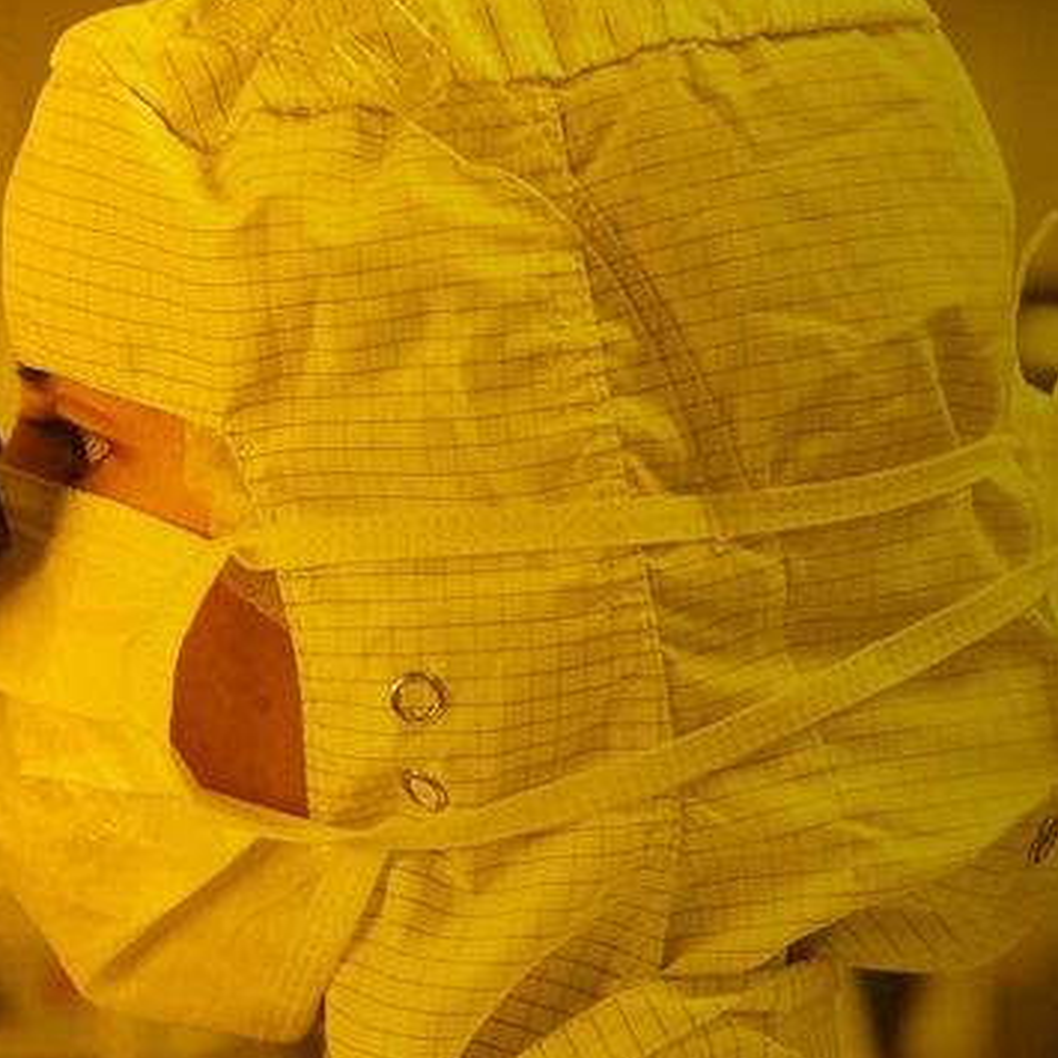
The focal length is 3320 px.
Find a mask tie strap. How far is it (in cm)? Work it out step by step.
Location: (618, 514)
Edges: (233, 555), (1014, 466)
Size in pixels = √((1014 − 233)² + (555 − 466)²) = 786 px
Physical size ≈ 17.2 cm
Depth = focal length × physical size ÷ size in pixels = 3320 × 17.2 ÷ 786 = 72.7 cm
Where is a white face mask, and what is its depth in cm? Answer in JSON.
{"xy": [302, 880], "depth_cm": 75.3}
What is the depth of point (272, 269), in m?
0.72
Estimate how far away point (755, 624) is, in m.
0.74
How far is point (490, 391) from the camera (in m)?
0.72
